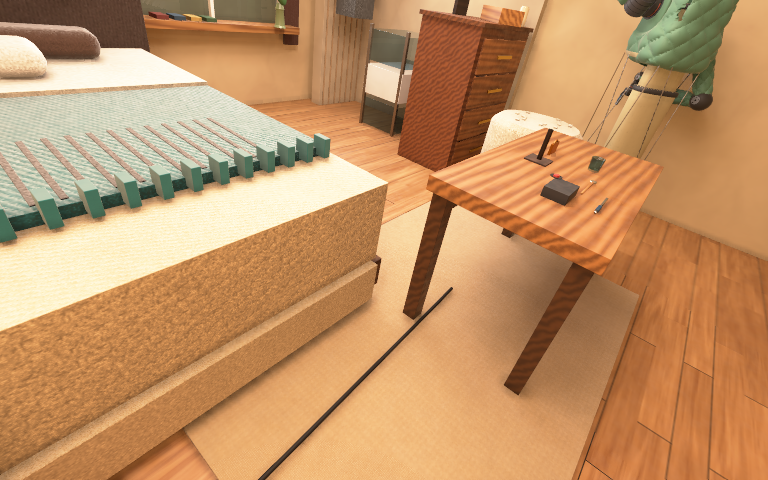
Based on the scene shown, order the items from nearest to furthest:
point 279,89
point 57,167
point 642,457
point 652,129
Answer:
point 57,167
point 642,457
point 652,129
point 279,89

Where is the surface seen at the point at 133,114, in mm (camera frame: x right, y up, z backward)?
(-1020, 511, -1487)

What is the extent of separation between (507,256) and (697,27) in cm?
168.3

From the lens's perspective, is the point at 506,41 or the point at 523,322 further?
the point at 506,41

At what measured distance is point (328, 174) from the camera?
1.399m

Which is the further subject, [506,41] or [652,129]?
[506,41]

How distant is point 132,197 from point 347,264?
751 millimetres

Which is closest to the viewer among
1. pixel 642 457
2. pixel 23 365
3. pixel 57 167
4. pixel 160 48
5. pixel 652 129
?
pixel 23 365

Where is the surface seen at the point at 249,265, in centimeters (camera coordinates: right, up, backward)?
(-39.1, -7.4, -106.0)

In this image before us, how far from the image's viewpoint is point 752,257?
2.762m

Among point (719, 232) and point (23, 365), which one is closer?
point (23, 365)

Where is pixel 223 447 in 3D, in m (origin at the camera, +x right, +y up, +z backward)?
(-0.490, -0.633, -1.114)

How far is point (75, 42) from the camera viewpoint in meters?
1.857

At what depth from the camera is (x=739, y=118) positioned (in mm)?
2576

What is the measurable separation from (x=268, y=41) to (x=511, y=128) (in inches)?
108.22

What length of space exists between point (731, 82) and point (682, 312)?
68.54 inches

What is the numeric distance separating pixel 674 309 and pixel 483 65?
2.029 m

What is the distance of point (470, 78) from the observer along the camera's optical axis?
2705 mm

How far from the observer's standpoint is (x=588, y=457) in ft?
4.209

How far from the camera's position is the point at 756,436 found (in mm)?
1460

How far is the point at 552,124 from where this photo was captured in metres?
2.543

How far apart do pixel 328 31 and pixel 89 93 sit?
9.487ft

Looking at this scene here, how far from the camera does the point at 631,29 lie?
9.127 feet
